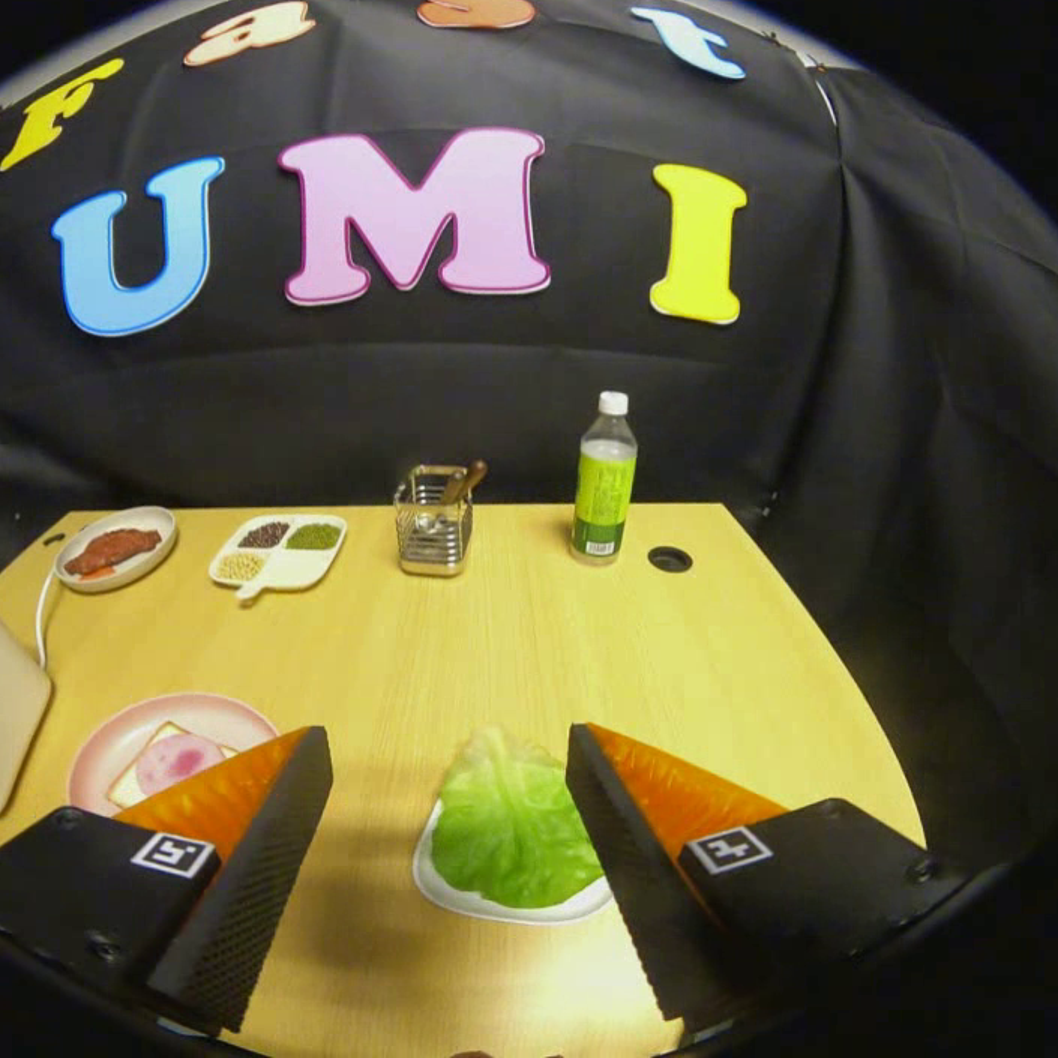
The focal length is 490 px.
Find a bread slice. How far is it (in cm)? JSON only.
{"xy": [138, 781], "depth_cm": 26.7}
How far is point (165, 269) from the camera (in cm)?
52.6
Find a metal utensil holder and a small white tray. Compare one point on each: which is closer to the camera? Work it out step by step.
Metal utensil holder: at (434, 521), depth ~ 52.7 cm
Small white tray: at (444, 887), depth ~ 22.0 cm
Compare the depths: 22.0 < 52.7
Closer: small white tray
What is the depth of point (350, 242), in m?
0.53
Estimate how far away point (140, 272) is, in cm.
52.1
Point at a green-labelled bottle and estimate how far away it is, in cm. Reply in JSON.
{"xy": [602, 480], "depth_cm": 49.4}
